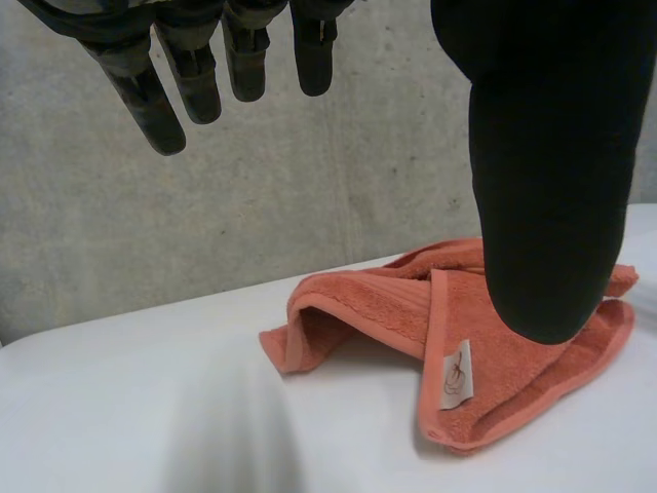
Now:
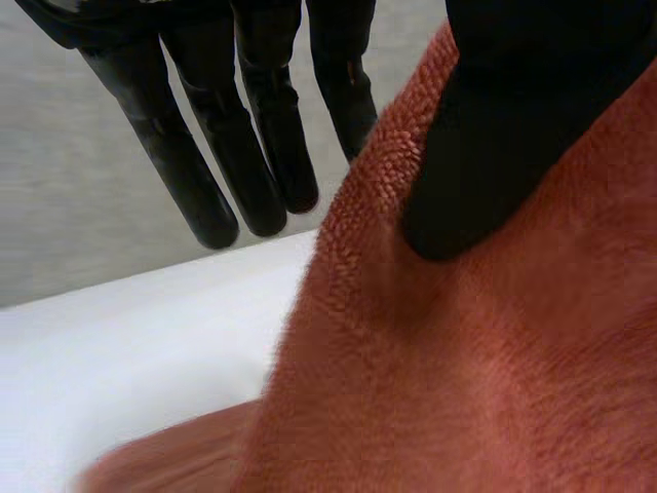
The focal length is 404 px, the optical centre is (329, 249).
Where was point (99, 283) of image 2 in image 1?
[276, 277]
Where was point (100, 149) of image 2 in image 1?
[284, 173]
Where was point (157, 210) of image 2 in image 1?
[322, 220]
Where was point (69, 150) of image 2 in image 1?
[263, 174]
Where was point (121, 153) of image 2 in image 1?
[299, 175]
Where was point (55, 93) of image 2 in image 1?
[257, 132]
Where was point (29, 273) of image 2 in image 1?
[231, 266]
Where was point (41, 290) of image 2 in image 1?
[238, 278]
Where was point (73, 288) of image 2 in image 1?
[259, 279]
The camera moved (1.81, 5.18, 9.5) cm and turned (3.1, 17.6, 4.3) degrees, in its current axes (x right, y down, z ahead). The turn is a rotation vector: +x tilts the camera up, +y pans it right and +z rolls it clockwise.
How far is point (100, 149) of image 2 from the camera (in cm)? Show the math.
In image 1: (284, 173)
Lens distortion: small
Corrected for the turn = (284, 173) rotated by (-3.1, -17.6, -4.3) degrees = (145, 199)
Disparity in y = 199 - 149 = 50 px
Pixels from centre = 199 - 249 = -50 px
Depth = (focal length * move down - pixels from centre * move ahead) / disparity = (404 * 5.18 - (-50) * 9.5) / 50 = (2092.72 - (-475)) / 50 = 2567.72 / 50 = 51.4 cm
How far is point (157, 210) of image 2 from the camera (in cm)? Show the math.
In image 1: (322, 220)
Lens distortion: small
Corrected for the turn = (322, 220) rotated by (-3.1, -17.6, -4.3) degrees = (192, 247)
Disparity in y = 247 - 210 = 37 px
Pixels from centre = 247 - 249 = -2 px
Depth = (focal length * move down - pixels from centre * move ahead) / disparity = (404 * 5.18 - (-2) * 9.5) / 37 = (2092.72 - (-19)) / 37 = 2111.72 / 37 = 57.1 cm
